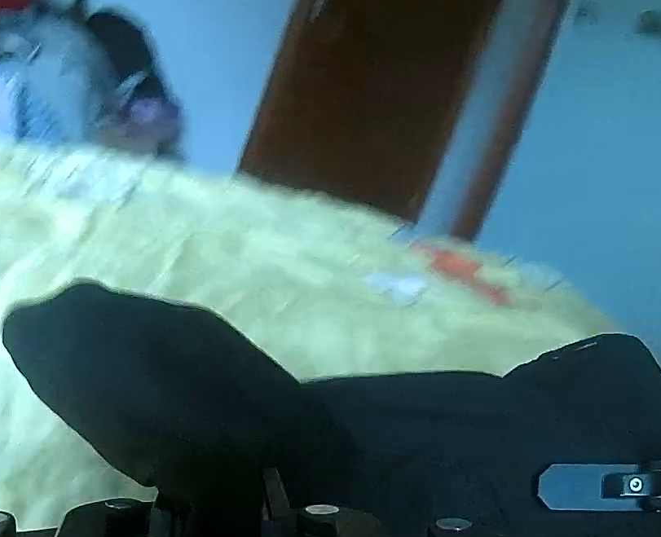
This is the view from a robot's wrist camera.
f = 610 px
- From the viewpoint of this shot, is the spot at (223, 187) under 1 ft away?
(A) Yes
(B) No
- (B)
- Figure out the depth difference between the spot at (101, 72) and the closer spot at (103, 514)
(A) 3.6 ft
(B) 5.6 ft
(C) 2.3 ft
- (B)
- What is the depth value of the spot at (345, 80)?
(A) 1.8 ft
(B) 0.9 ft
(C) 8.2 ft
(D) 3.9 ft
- (C)
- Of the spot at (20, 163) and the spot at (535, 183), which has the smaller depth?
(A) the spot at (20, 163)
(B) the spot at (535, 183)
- (A)
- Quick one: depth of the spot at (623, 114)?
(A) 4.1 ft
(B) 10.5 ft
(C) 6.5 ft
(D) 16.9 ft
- (A)
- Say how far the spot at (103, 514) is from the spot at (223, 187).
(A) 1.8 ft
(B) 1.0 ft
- (A)
